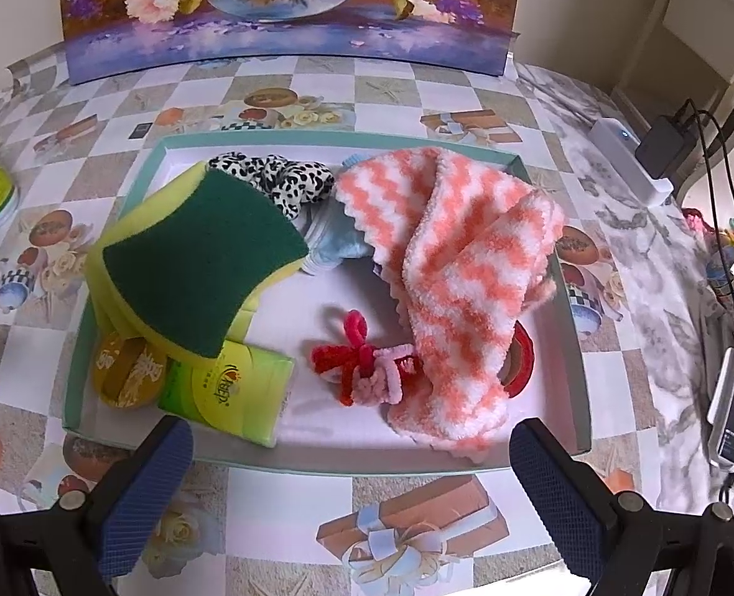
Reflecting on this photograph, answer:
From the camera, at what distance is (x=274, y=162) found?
0.805 ft

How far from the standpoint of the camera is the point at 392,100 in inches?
13.58

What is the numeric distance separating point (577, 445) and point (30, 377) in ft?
1.169

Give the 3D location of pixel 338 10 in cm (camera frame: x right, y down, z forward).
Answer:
(-2.8, -33.2, 34.8)

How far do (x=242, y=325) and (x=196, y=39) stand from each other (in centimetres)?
38.6

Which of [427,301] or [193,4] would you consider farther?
[193,4]

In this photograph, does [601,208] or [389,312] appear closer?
[389,312]

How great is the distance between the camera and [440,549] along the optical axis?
170 mm

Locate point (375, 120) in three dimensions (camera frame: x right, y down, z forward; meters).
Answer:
(0.009, -0.164, 0.326)

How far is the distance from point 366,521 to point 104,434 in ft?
0.520

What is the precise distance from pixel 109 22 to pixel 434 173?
1.556ft

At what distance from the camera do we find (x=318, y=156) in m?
0.285

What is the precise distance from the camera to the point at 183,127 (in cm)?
30.7

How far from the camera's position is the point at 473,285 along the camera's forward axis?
15.9cm

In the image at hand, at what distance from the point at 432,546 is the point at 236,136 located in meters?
0.306

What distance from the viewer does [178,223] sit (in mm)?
171

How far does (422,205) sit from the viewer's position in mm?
204

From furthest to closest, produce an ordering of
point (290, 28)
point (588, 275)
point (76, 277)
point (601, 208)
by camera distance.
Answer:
point (290, 28) → point (601, 208) → point (588, 275) → point (76, 277)

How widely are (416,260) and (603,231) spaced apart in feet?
0.744

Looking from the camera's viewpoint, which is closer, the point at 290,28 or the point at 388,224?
the point at 388,224

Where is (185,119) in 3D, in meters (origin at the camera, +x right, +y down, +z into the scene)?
(-0.174, -0.176, 0.313)

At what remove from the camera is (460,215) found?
0.611 feet

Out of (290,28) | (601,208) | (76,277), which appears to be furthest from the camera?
(290,28)
